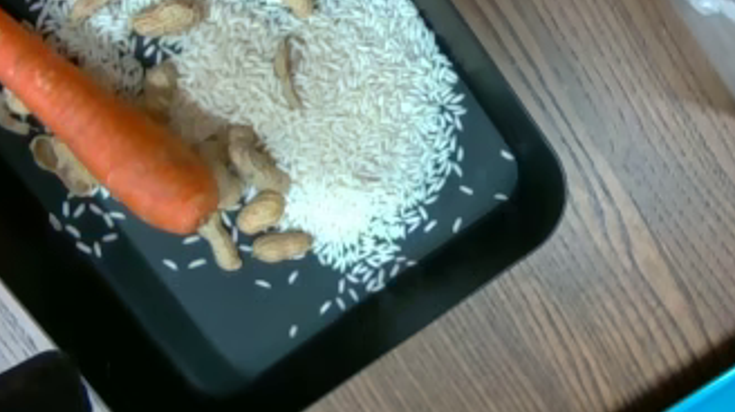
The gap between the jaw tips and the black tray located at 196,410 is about 24.3cm.
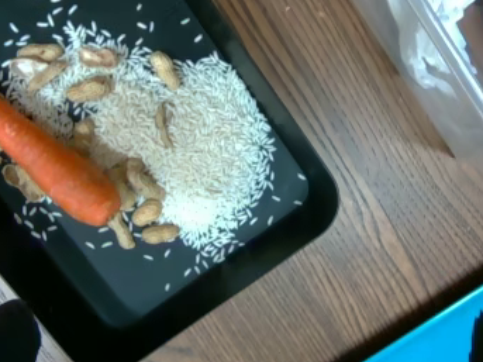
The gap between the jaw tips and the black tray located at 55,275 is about 24.4cm.
